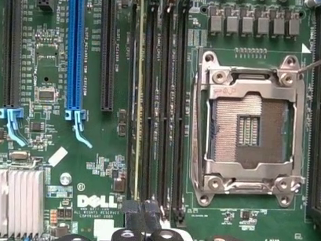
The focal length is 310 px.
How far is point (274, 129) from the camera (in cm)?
20.8
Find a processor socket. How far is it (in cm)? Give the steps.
Position in the image: (249, 128)
Opposite edges: (247, 193), (248, 68)
Size in the image = sqrt((248 - 247)^2 + (193 - 68)^2) = 125 px
True size: about 8.4 cm
Depth = focal length * true size / size in the image = 310 * 8.4 / 125 = 20.8 cm
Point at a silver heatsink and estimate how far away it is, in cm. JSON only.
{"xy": [7, 202], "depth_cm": 19.9}
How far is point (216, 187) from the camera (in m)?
0.204
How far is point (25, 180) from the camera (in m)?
0.196
